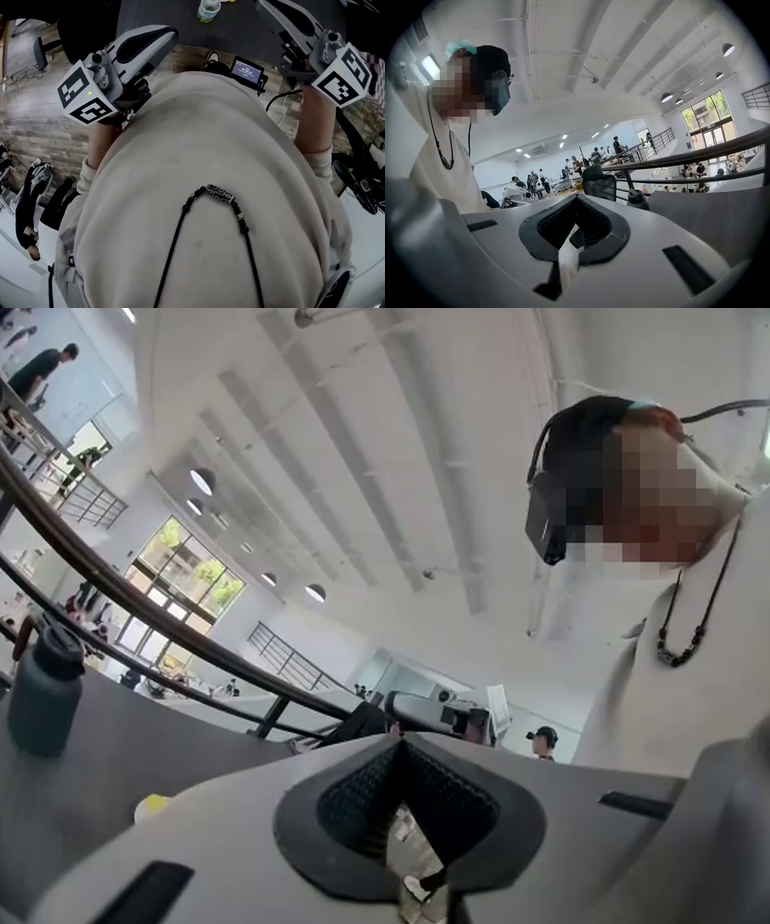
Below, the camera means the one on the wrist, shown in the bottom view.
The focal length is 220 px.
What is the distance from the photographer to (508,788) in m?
0.055

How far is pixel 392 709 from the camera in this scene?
0.242 meters

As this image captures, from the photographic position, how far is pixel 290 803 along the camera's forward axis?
54 mm

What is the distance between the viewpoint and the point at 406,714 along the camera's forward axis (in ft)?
0.777

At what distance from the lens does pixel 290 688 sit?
961mm

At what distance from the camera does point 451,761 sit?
0.077 m

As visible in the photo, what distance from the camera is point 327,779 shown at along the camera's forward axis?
0.066 metres

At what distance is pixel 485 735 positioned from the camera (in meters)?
0.243

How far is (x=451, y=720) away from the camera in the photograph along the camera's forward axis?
244 millimetres
